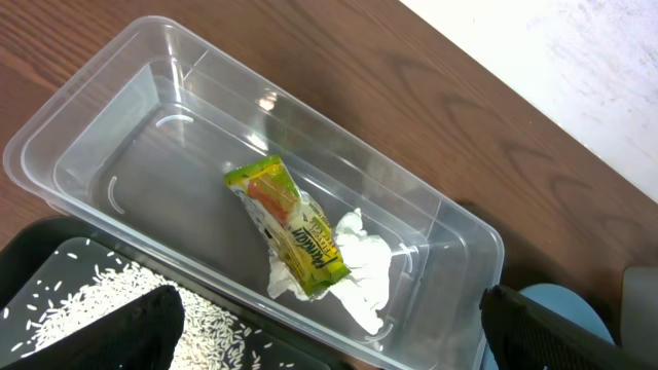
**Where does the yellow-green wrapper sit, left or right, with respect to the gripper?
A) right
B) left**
B

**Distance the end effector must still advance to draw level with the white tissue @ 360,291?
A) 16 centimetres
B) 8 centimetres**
A

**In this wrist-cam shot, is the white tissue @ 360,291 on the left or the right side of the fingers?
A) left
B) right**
B

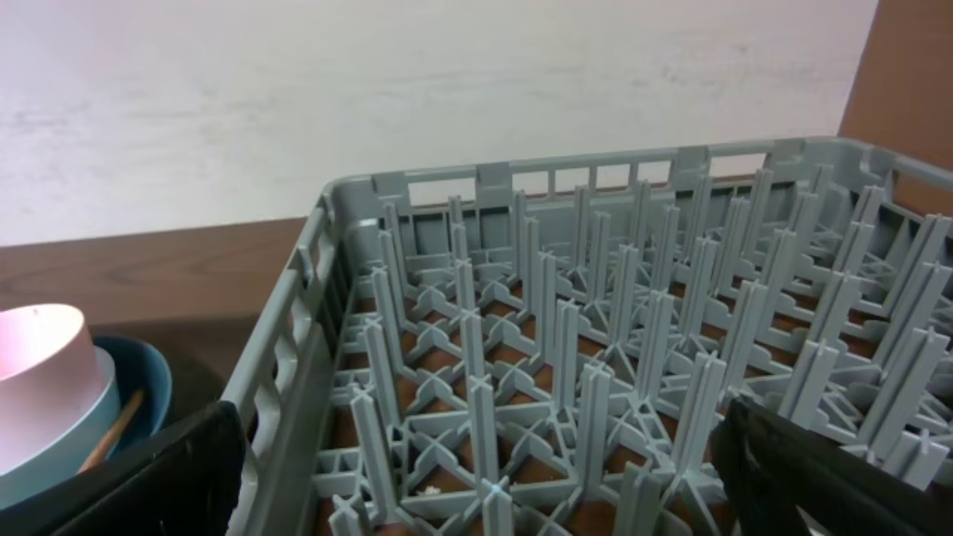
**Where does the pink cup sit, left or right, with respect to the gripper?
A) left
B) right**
A

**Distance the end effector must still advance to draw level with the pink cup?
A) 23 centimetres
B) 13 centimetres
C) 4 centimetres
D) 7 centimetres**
B

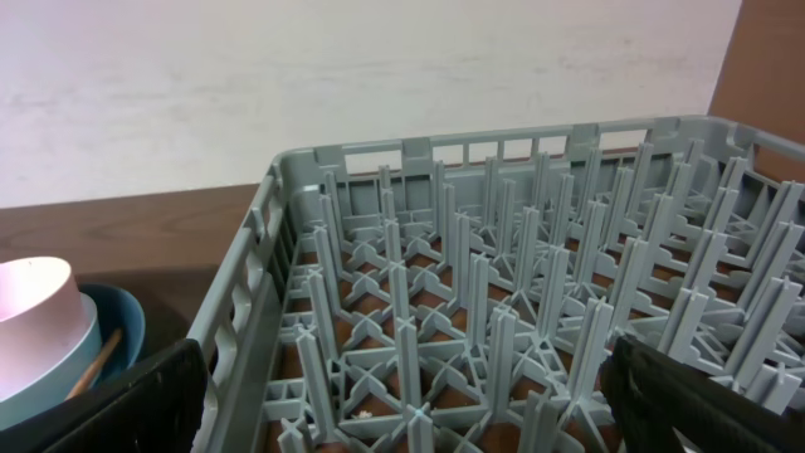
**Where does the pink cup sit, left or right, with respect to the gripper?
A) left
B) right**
A

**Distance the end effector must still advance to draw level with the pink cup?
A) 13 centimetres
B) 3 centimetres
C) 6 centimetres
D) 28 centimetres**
A

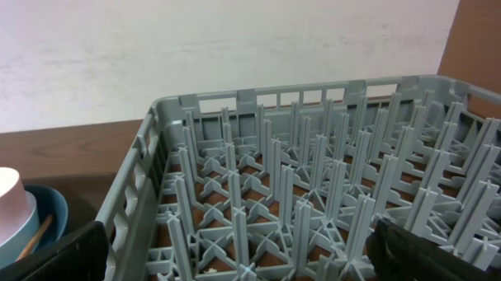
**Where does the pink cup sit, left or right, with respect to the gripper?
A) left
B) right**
A

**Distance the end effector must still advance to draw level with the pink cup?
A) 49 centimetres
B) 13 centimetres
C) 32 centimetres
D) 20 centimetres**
B

